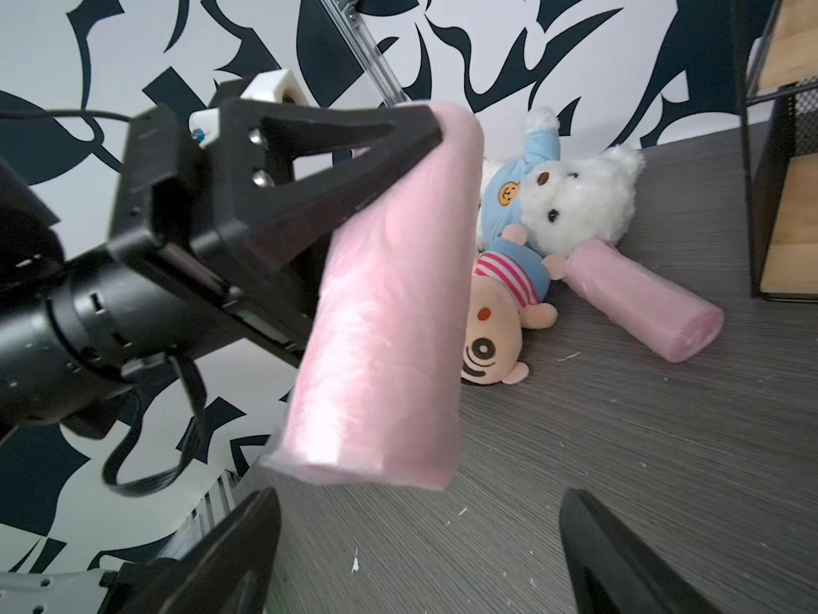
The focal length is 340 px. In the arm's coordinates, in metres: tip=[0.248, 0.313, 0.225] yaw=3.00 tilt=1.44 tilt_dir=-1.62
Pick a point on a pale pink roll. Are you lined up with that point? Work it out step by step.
Pale pink roll: at (377, 391)
Spot straight below the gripper: (428, 506)
Error right in the image: about 0.003 m
Error up in the image: about 0.018 m
Image right, in the arm's axes = (cos(yaw), sin(yaw)) = (cos(3.00), sin(3.00)) = (-0.990, 0.141)
Image up, in the arm's axes = (-sin(yaw), cos(yaw)) = (-0.141, -0.990)
Move = error right * image right + error up * image up = 0.003 * (-0.990, 0.141) + 0.018 * (-0.141, -0.990) = (-0.006, -0.017) m
Goal = tip + move = (0.248, 0.313) + (-0.006, -0.017) = (0.242, 0.296) m
Distance to move = sqrt((-0.006)^2 + (-0.017)^2) = 0.018 m
Lined up (within 0.02 m)? 0.018 < 0.02, so yes
